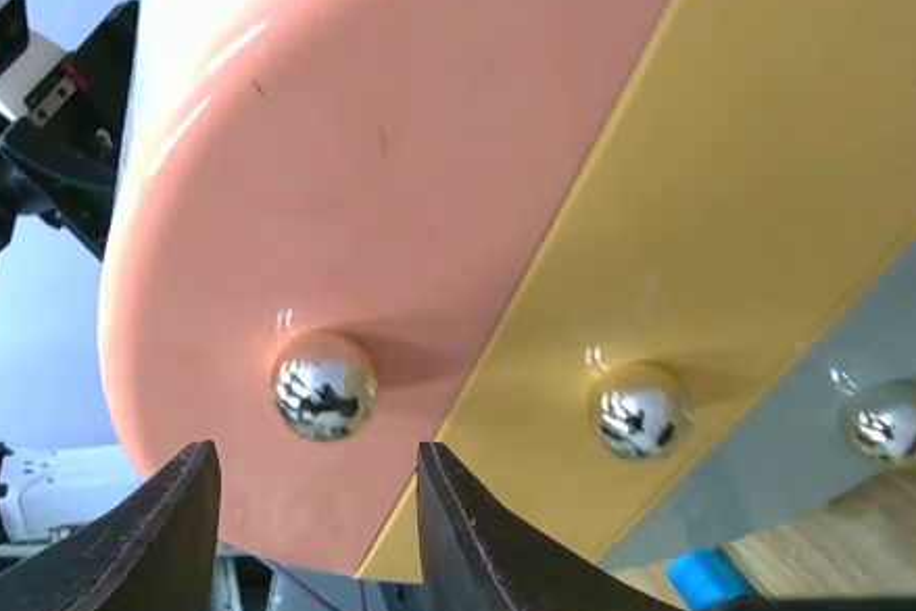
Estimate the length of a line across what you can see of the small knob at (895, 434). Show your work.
True size ≈ 2.1 cm
Endpoints: (883, 384), (903, 465)
Size in the image = √((903 - 883)² + (465 - 384)²) = 83 px
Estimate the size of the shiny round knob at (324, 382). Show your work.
True size ≈ 2.2 cm
Endpoints: (324, 332), (324, 441)
Size in the image = 441 - 332 = 109 px
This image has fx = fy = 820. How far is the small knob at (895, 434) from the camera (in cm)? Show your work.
Distance = focal length · true size / size in the image = 820 · 2.1 / 83 = 20.7 cm
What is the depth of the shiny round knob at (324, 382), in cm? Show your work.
Distance = focal length · true size / size in the image = 820 · 2.2 / 109 = 16.6 cm
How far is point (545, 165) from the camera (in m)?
0.14
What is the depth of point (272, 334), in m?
0.17
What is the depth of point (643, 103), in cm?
13.6
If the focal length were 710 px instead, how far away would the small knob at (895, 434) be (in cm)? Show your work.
Distance = focal length · true size / size in the image = 710 · 2.1 / 83 = 18.0 cm
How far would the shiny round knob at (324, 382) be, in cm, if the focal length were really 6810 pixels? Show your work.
Distance = focal length · true size / size in the image = 6810 · 2.2 / 109 = 137.4 cm
